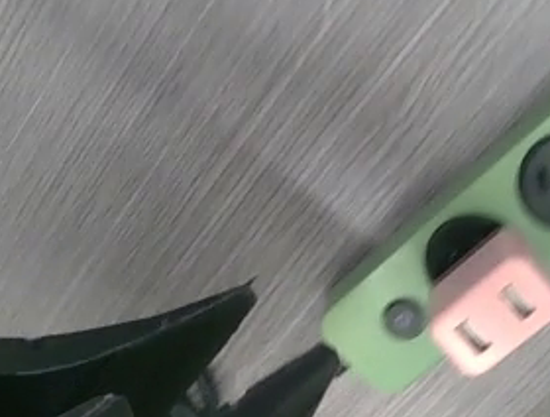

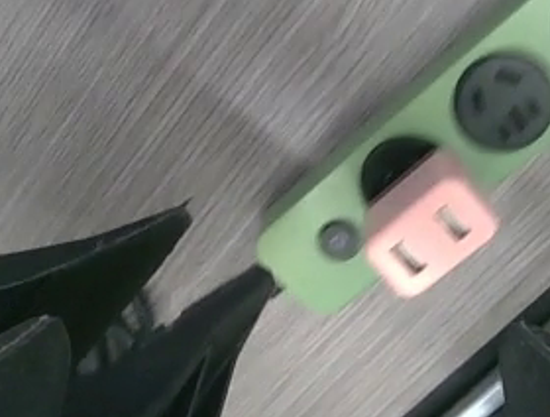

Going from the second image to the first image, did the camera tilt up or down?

up

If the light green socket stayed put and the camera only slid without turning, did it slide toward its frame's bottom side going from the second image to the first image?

no

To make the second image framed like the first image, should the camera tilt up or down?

up

